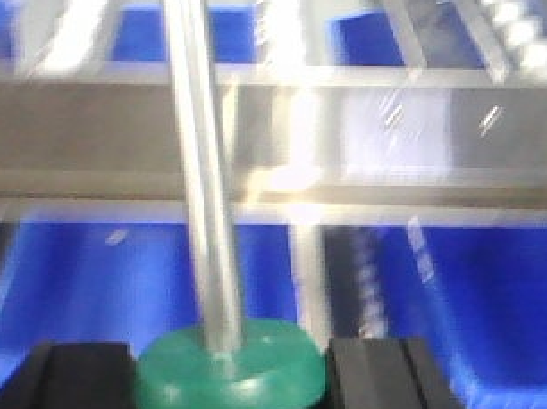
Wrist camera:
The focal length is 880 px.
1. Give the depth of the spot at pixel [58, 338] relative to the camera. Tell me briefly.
Estimated at 109.0 centimeters.
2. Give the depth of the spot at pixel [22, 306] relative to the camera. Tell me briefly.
Estimated at 99.3 centimeters.
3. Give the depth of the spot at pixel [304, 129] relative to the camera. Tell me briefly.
Estimated at 51.8 centimeters.
